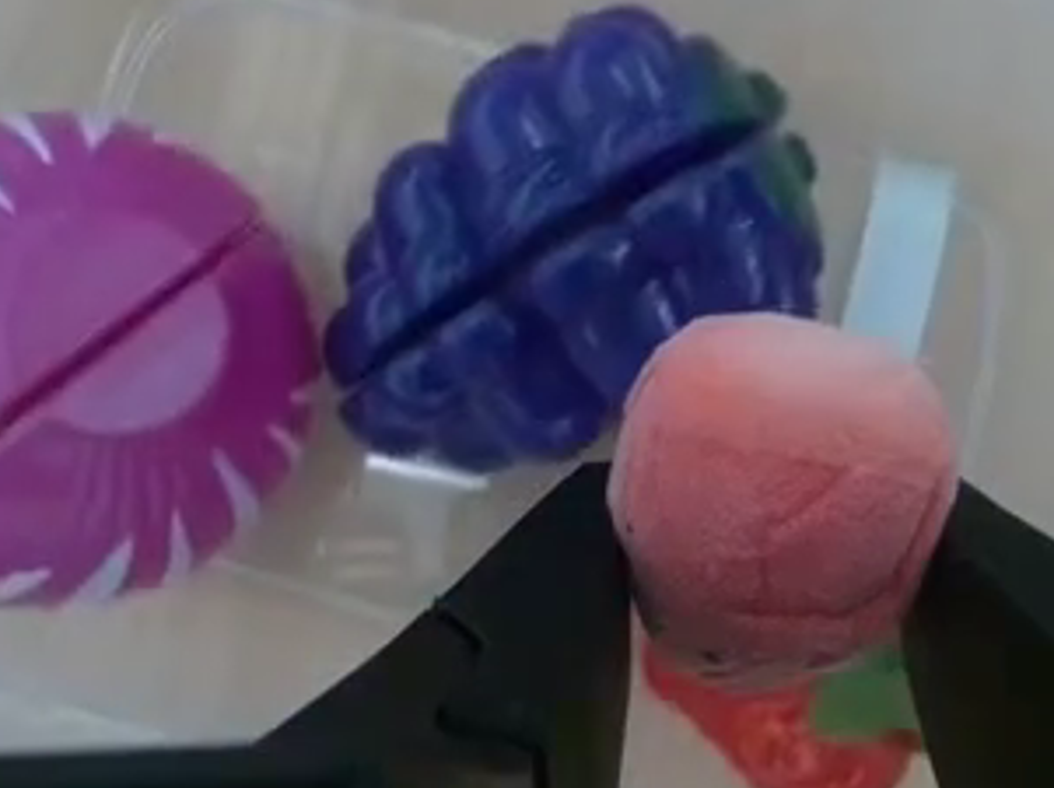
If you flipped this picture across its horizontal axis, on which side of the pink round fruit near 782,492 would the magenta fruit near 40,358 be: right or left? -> left
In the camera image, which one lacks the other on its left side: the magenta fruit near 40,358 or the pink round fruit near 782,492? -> the magenta fruit
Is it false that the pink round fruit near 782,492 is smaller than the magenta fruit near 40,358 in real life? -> no
